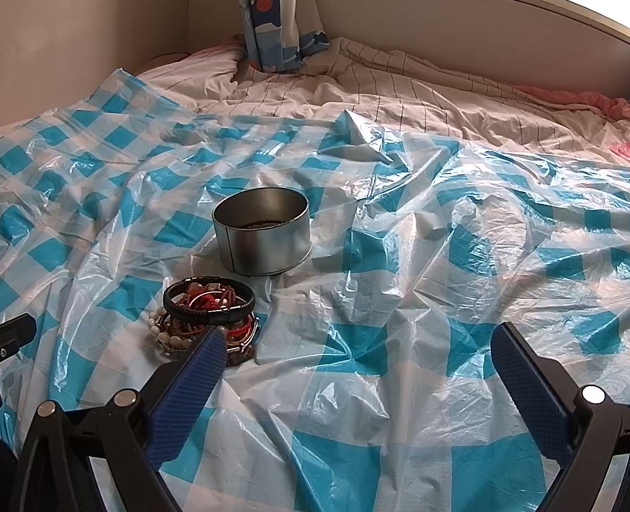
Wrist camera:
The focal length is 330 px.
Operator: Measure the surface at (221,246) to the surface at (174,221), straight line. Give it in mm.
Robot: 104 millimetres
Operator: Identify whichever of the surface at (325,146) and the surface at (326,303) lies farther from the camera.
Robot: The surface at (325,146)
Operator: what is distance of the surface at (174,221) to the camera
Give it in mm.
Robot: 370 millimetres
Operator: Estimate the extra distance from the camera to the surface at (221,246) compared with the surface at (223,438). Give it in mm.
Robot: 147 millimetres
Operator: Relative to the surface at (340,416), how far back does the surface at (223,2) sit? Give it in mm.
Robot: 800 millimetres
